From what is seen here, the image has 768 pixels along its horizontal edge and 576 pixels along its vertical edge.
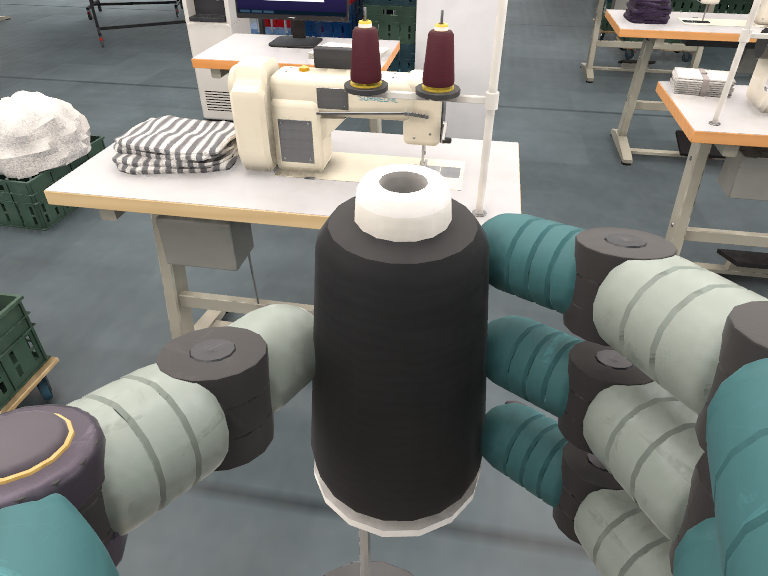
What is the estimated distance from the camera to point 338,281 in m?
0.16

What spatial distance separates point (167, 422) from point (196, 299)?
1.82m

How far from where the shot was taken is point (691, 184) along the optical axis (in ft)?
7.01

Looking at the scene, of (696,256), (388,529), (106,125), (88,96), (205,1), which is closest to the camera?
(388,529)

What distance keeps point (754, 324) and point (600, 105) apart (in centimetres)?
471.6

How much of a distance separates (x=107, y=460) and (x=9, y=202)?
3145 mm

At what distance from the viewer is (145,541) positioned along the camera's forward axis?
149.3 centimetres

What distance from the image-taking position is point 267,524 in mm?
1534

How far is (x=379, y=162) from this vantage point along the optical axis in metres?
1.60

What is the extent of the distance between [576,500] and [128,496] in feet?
0.43

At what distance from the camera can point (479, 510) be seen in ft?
5.15

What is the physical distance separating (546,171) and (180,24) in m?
5.21

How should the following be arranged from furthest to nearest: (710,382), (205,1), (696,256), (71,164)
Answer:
(205,1) > (71,164) > (696,256) > (710,382)

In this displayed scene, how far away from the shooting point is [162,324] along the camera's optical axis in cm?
221.3

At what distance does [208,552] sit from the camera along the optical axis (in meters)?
1.47

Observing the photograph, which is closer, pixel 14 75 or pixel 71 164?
pixel 71 164

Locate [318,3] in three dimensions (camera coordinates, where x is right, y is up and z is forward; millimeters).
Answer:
(-296, 1286, 2580)

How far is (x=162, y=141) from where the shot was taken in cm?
152.9

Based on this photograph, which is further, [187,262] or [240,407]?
[187,262]

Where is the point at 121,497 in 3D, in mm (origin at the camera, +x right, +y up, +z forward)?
(-60, -48, 130)

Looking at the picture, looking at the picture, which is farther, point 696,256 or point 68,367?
point 696,256

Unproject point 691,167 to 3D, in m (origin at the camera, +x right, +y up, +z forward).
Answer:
(1.141, 0.447, 2.119)

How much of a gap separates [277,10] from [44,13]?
6221mm
